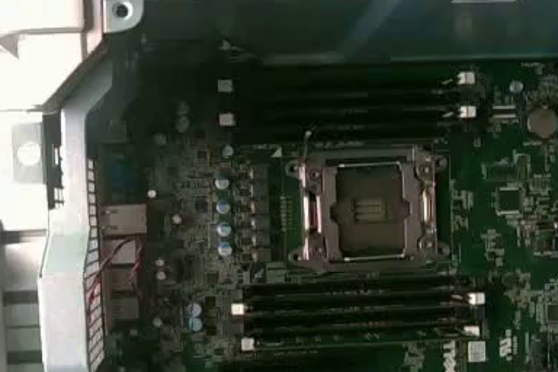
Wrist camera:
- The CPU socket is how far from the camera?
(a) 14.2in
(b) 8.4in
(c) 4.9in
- a
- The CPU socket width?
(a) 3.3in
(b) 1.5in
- a
